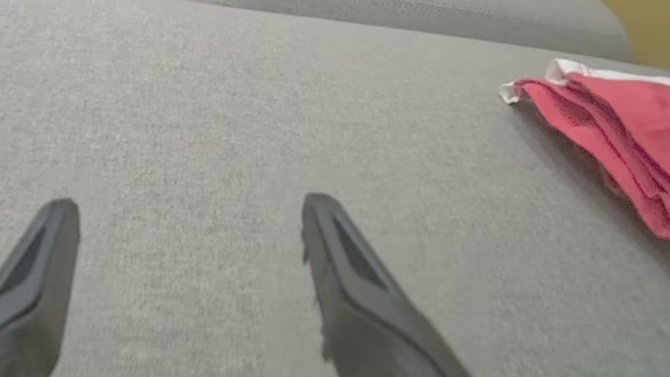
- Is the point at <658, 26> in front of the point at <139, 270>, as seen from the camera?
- no
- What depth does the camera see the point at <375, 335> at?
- 8.1 cm
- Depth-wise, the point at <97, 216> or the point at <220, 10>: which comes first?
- the point at <97, 216>
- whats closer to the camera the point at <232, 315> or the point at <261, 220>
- the point at <232, 315>
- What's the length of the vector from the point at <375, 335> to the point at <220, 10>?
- 38.9 cm
